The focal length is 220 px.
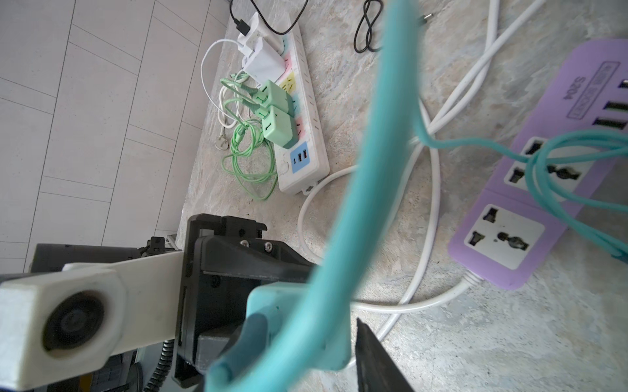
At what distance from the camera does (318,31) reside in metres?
0.371

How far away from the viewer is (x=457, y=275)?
0.198m

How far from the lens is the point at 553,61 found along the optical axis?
0.175 m

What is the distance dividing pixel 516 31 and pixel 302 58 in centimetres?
27.0

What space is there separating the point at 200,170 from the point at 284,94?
0.416 m

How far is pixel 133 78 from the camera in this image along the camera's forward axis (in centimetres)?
59.4

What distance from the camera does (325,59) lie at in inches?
13.82

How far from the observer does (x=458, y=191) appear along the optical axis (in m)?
0.206

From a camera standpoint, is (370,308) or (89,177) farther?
(89,177)

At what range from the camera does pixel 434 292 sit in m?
0.208

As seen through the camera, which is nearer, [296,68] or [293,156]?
[293,156]

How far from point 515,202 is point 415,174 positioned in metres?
0.089

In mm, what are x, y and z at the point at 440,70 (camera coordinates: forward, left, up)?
(232, -145, 139)

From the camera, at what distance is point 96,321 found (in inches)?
3.88

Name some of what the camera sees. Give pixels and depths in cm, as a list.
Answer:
- purple power strip (530, 203): 15.2 cm
- charger (288, 306): 9.4 cm
- white power strip (306, 142): 31.1 cm

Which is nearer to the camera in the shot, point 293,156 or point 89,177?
point 293,156

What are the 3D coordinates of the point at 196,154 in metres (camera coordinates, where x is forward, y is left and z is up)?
(0.675, 0.325, 0.163)

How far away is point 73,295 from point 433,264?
252 millimetres
